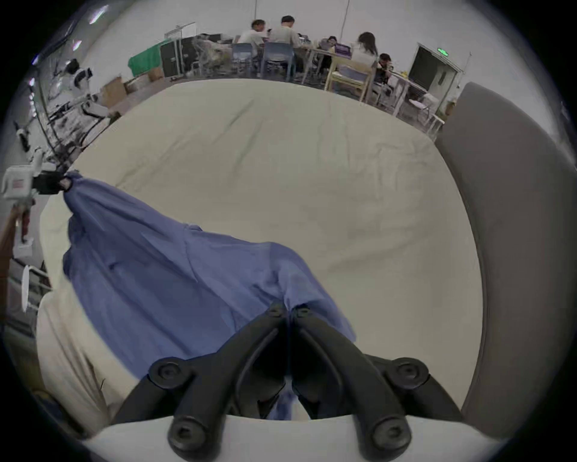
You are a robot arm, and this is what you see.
What's the depth of the spot at pixel (x=172, y=262) in this frame?
A. 20.7 cm
B. 32.6 cm
C. 8.3 cm
D. 13.1 cm
-> A.
Let me know the depth of the spot at pixel (x=162, y=274).
A. 20.2 cm
B. 35.1 cm
-> A.
From the camera, how far is the spot at pixel (x=287, y=199)?
A. 72.2 cm
B. 34.6 cm
-> B.
How far is the spot at pixel (x=329, y=256) from the spot at pixel (x=162, y=274)?
A. 27.5 cm
B. 8.9 cm
C. 5.1 cm
D. 15.7 cm
-> A.
Between the spot at pixel (x=287, y=199) and the spot at pixel (x=412, y=237), how far is it?
A. 132.5 cm
B. 63.4 cm
C. 30.3 cm
-> C.
